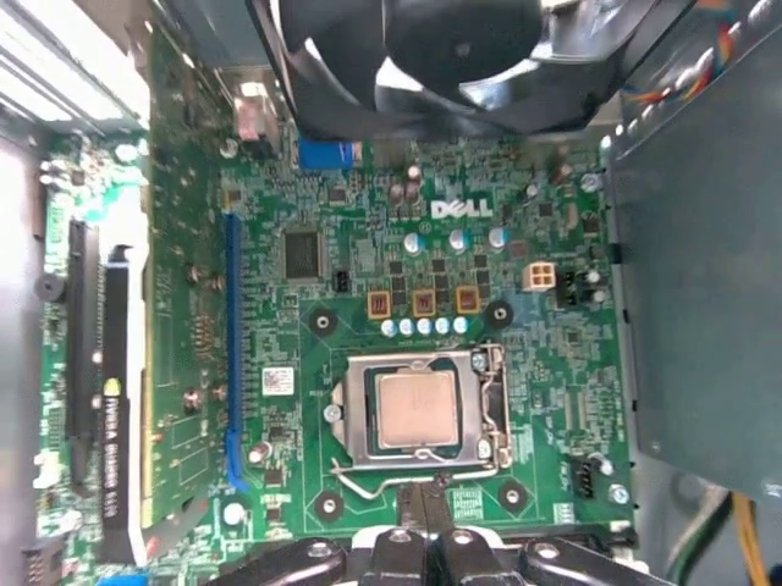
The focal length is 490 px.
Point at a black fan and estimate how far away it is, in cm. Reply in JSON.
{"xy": [368, 67], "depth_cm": 13.4}
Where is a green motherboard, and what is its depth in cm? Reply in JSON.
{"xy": [438, 274], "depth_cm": 20.6}
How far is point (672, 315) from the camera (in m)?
0.18
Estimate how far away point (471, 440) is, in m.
0.20
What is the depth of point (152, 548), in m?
0.14
